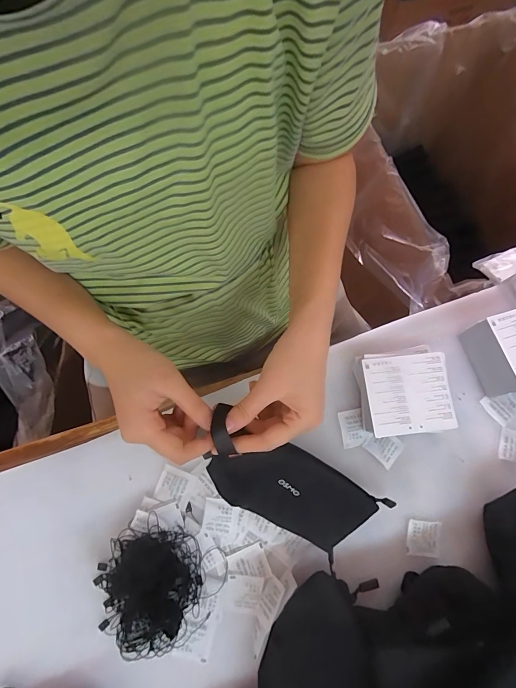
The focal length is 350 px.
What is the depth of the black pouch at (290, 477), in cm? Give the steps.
Edge pixels: (216, 405), (391, 508)
Real size ≈ 20.6 cm
Size in the image = sqrt((391 - 216)^2 + (508 - 405)^2) = 203 px
Distance = focal length * real size / size in the image = 350 * 20.6 / 203 = 35.5 cm
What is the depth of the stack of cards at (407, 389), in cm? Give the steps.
Edge pixels: (360, 394), (451, 394)
Real size ≈ 11.0 cm
Size in the image = 451 - 360 = 91 px
Distance = focal length * real size / size in the image = 350 * 11.0 / 91 = 42.3 cm
